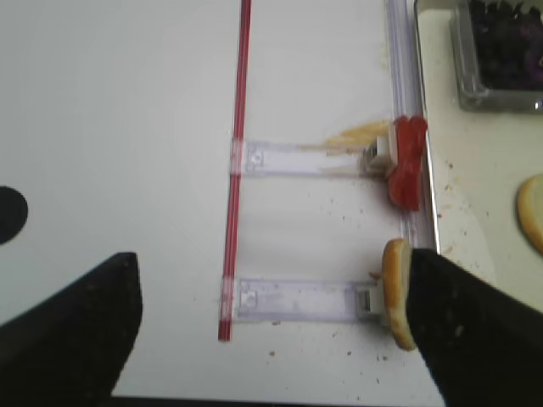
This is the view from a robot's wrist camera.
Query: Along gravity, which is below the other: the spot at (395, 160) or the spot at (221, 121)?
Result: the spot at (221, 121)
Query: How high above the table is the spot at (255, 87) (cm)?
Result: 0.0 centimeters
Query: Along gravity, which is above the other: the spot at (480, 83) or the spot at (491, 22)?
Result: the spot at (480, 83)
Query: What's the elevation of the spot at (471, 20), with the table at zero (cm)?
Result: 3.8 centimeters
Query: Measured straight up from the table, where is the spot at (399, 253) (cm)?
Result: 7.4 centimeters
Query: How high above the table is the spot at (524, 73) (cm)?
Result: 2.5 centimeters
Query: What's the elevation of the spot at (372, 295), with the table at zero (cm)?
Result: 4.3 centimeters
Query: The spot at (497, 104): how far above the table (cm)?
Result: 1.9 centimeters
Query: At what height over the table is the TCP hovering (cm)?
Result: 26.3 centimeters
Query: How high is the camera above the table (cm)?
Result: 38.7 centimeters
